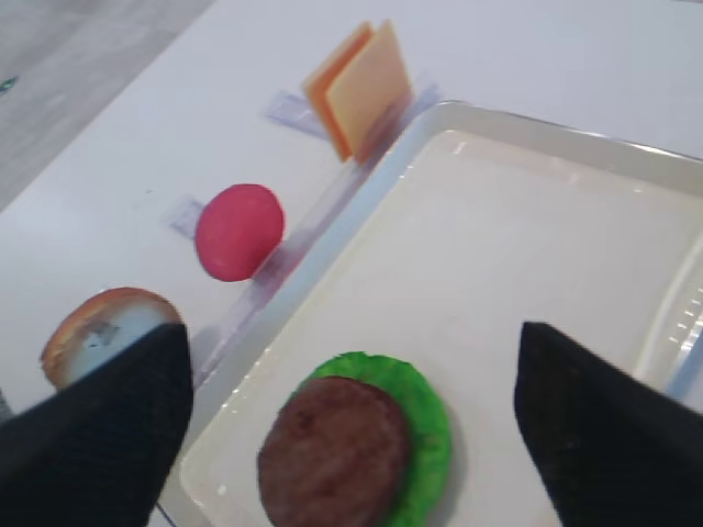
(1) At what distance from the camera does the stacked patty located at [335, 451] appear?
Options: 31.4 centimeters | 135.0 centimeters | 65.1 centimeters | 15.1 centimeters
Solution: 31.4 centimeters
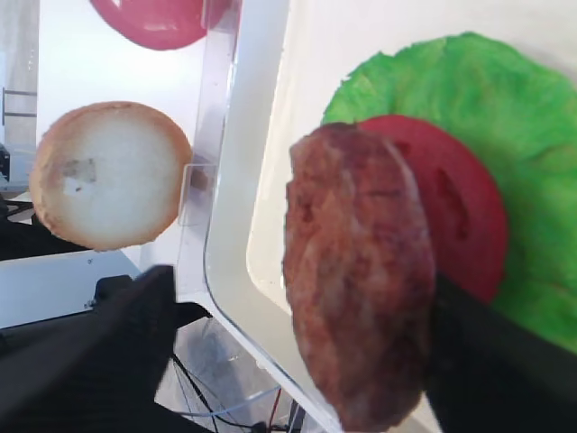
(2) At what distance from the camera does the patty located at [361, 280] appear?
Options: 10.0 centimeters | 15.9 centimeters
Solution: 10.0 centimeters
